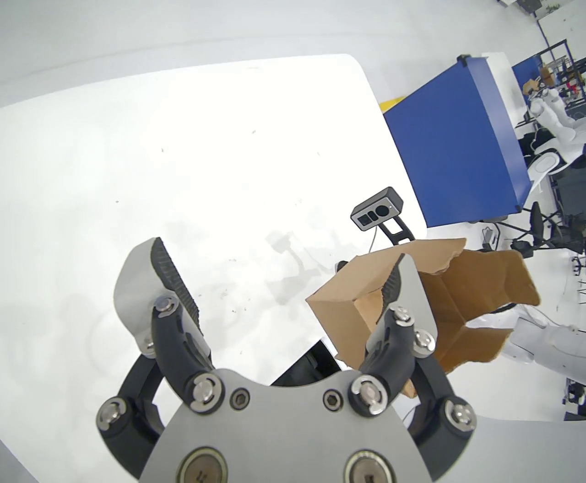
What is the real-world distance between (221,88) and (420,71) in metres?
2.760

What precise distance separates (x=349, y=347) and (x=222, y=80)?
49.6 cm

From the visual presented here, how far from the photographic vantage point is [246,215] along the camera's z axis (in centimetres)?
41.4

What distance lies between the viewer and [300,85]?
1.648 feet

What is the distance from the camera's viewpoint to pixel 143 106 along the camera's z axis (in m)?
0.336

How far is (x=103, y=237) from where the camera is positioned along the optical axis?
0.990 ft

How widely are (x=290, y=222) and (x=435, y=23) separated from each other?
12.705ft

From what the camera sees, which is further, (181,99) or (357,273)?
(181,99)

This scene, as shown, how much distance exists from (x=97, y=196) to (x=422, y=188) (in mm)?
1231

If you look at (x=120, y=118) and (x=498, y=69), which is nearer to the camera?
(x=120, y=118)

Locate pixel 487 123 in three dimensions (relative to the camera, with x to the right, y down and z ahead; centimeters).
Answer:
(74.5, -45.9, 74.7)

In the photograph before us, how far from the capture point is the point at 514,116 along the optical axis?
1.680 m

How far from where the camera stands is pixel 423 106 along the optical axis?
2.903ft

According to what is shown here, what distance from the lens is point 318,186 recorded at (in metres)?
0.502

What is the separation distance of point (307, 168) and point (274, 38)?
4.659 feet

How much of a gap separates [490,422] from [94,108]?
771 mm

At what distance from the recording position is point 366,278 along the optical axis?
16.7cm

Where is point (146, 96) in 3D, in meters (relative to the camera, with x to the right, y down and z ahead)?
(-0.226, -0.245, 0.339)

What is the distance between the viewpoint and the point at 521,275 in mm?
112

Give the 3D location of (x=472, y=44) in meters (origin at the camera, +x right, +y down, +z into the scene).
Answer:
(2.757, -3.007, 2.857)

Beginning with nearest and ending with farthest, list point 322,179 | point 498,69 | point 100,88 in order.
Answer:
point 100,88 → point 322,179 → point 498,69

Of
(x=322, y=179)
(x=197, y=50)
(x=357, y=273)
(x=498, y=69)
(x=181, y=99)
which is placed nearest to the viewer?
(x=357, y=273)

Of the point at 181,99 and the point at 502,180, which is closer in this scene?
the point at 181,99
